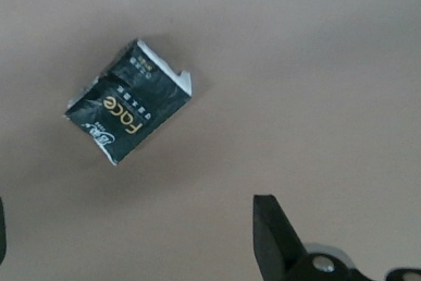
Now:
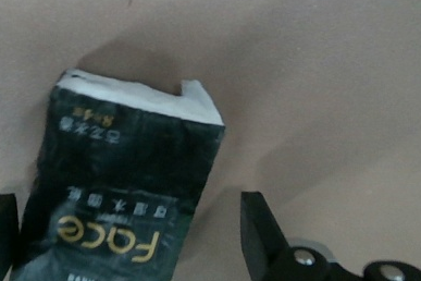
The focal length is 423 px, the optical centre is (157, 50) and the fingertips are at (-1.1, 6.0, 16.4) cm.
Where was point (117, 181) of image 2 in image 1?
[139, 93]
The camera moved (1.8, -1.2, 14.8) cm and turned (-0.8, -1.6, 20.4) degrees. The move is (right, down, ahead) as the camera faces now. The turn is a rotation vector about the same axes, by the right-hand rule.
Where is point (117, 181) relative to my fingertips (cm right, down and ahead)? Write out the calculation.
Match in image 1: (139, 93)
Lens distortion: small
Corrected for the turn = (139, 93) rotated by (0.8, 1.6, -20.4) degrees = (166, 89)
Parallax in y = 89 - 181 = -92 px
Pixels from centre = 89 - 50 = 39 px
Depth = (focal length * move down - pixels from centre * move ahead) / parallax = (423 * (-1.2) - 39 * 14.8) / (-92) = (-507.6 - 577.2) / (-92) = -1084.8 / (-92) = 11.8 cm
Right of the camera = (x - centre x) * depth / focal length = (117 - 157) * 11.8 / 423 = -1.1 cm
Down from the camera = (y - centre y) * depth / focal length = (181 - 50) * 11.8 / 423 = 3.7 cm
From the fingertips = (right, down, depth) - fingertips = (-1.1, 3.7, 11.8) - (-1.1, 6.0, 16.4) = (0.0, -2.3, -4.6) cm
Between the fingers? no
